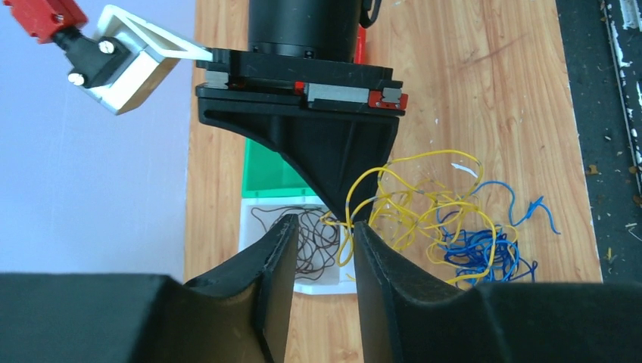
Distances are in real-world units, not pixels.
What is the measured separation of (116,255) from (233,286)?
660mm

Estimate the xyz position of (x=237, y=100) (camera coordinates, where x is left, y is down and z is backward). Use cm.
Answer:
(4.2, -4.0, -15.3)

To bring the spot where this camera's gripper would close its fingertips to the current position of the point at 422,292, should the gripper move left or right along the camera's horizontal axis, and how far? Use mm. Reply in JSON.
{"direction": "right", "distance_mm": 21}

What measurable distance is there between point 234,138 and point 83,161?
0.27m

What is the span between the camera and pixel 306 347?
48.6cm

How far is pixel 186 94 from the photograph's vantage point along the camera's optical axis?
76.5 cm

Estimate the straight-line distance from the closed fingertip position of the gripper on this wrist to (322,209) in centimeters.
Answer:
33.8

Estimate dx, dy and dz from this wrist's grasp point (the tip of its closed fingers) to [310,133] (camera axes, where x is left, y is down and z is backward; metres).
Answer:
(0.008, -0.046, -0.025)

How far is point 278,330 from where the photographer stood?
0.11 m

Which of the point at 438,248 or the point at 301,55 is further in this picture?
the point at 438,248

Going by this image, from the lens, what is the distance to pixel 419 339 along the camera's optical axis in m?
0.05

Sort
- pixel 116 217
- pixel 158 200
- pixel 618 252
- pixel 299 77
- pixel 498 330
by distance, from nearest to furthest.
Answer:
pixel 498 330, pixel 299 77, pixel 618 252, pixel 116 217, pixel 158 200

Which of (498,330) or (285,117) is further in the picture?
(285,117)

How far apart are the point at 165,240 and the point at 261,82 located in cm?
63.4

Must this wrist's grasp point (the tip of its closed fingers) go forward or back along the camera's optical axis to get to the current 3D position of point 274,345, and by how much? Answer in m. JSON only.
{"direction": "back", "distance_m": 0.050}

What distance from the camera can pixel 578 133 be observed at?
1.062 ft

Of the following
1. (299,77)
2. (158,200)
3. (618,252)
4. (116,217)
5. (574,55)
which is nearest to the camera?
(299,77)

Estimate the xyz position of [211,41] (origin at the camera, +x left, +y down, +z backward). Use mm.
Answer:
(265, -328, -746)

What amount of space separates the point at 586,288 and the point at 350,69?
0.427 feet

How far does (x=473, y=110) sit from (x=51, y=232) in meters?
0.67

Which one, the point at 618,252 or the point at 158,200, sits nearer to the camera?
the point at 618,252

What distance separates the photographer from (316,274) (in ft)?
1.52

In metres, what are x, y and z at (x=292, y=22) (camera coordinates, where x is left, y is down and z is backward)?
(0.015, -0.073, -0.145)

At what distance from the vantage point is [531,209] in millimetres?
334

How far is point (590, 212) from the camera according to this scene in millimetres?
308

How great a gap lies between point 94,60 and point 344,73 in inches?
4.44

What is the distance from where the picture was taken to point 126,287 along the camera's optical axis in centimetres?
3.4
